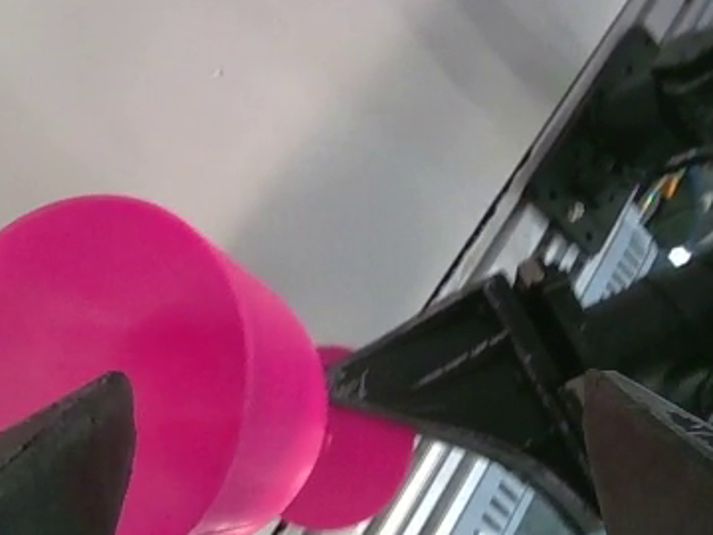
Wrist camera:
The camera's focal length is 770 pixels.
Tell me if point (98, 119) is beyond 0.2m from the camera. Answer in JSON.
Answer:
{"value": true}
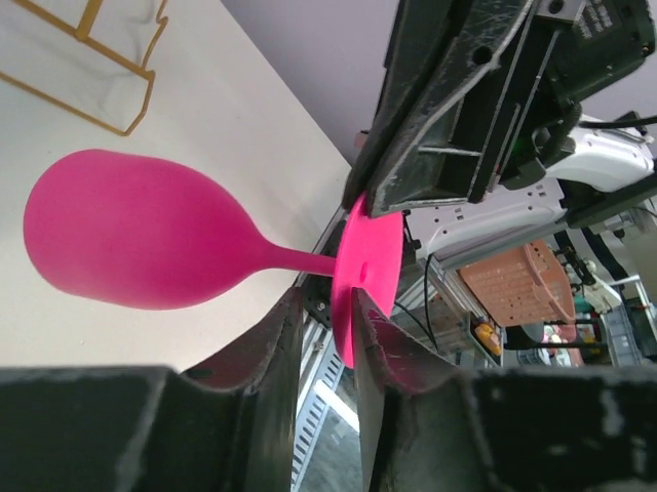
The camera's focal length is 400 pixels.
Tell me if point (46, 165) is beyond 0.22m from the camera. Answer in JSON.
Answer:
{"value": true}
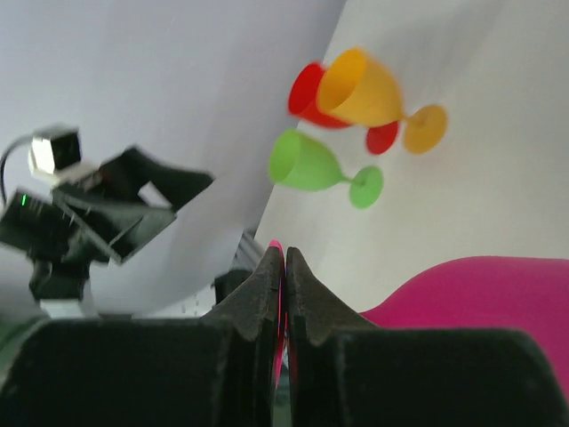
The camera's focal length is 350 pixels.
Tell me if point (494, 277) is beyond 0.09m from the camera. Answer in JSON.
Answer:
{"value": true}
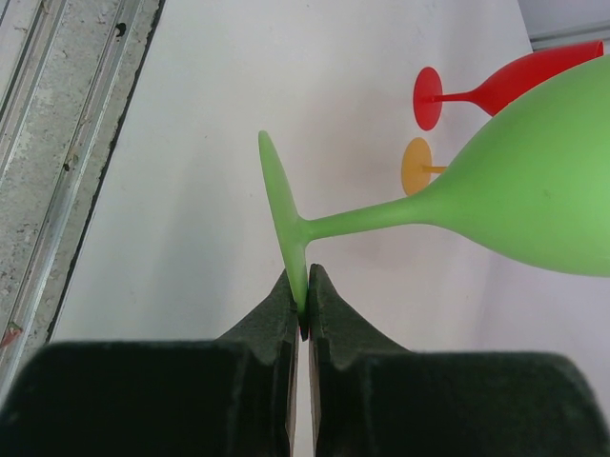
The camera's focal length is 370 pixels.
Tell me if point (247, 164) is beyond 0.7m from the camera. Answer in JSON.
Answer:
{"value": false}
